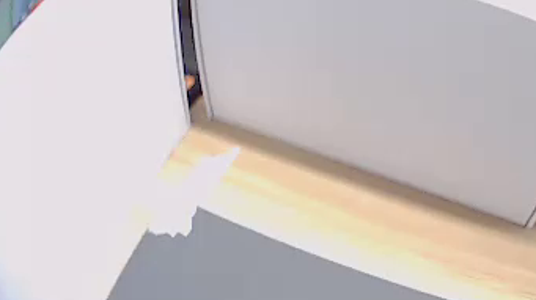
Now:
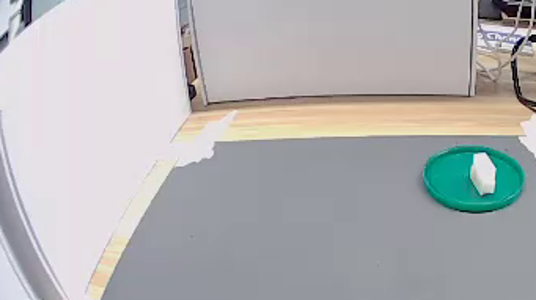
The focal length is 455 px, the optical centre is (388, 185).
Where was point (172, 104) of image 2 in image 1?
[161, 127]
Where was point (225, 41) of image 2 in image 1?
[235, 60]
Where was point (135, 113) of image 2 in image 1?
[104, 164]
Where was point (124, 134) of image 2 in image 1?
[89, 194]
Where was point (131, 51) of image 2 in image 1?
[94, 92]
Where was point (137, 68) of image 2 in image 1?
[105, 109]
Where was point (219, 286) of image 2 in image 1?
out of view
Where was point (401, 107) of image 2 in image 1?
[436, 223]
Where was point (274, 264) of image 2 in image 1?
out of view
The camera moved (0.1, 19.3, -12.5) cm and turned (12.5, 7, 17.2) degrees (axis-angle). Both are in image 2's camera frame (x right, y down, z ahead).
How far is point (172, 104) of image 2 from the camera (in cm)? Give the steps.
In image 1: (161, 127)
Lens distortion: too large to triangulate
Estimated depth ≈ 46.6 cm
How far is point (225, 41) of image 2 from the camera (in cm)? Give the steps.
In image 1: (235, 60)
Lens distortion: too large to triangulate
Estimated depth ≈ 48.2 cm
